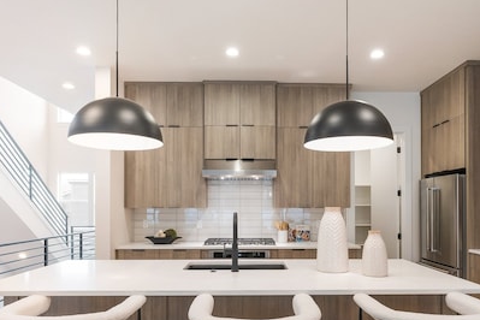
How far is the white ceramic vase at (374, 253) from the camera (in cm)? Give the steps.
Edge pixels: (374, 229), (374, 277)
Actual size ≈ 28.6 cm
Size in pixels = 277 − 229 = 48 px
Focal length ≈ 370 px
Depth = focal length × actual size / size in pixels = 370 × 28.6 / 48 = 220.5 cm
